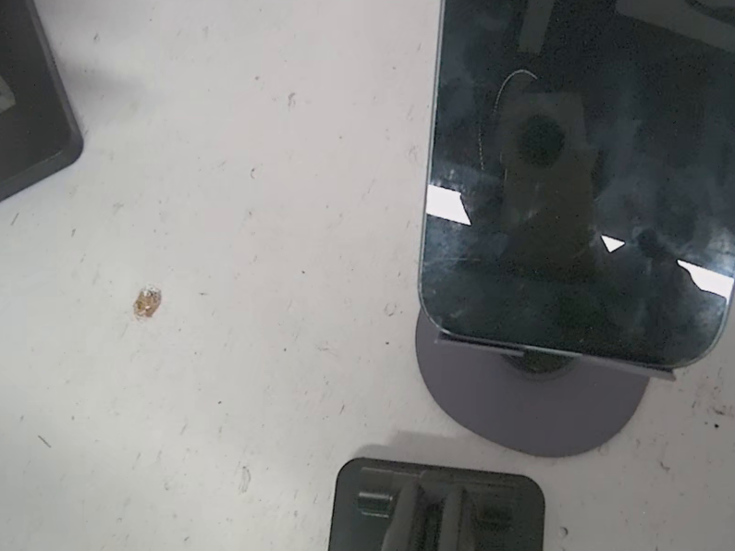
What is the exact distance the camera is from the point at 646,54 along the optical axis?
126mm

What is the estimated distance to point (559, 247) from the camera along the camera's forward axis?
13.5cm

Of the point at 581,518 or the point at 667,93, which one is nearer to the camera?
the point at 667,93

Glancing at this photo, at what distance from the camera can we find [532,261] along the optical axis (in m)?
0.14

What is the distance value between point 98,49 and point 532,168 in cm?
22.1

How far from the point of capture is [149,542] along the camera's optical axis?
0.21m

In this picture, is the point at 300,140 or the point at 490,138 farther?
the point at 300,140

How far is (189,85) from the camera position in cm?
26.7

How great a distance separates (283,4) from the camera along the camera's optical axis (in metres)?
0.27

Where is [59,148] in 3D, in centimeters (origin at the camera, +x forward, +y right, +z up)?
(25.9, -12.4, 4.6)

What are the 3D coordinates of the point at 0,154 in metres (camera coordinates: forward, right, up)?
(0.262, -0.149, 0.044)

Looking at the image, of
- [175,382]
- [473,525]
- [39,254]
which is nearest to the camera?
[473,525]

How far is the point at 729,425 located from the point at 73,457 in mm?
228

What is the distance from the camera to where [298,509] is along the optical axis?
0.21 m

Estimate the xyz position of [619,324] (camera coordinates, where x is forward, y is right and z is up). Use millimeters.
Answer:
(137, 56, -11)

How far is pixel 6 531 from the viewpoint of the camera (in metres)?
0.22

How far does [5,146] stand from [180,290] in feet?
0.32

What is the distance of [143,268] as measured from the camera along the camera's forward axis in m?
0.24

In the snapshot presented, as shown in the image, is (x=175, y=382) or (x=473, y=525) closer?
(x=473, y=525)

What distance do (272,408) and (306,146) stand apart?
0.10 m

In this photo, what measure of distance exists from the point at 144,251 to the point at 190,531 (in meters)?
0.10

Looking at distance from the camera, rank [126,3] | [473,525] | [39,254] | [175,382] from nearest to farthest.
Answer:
[473,525] < [175,382] < [39,254] < [126,3]

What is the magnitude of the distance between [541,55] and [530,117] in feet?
0.04
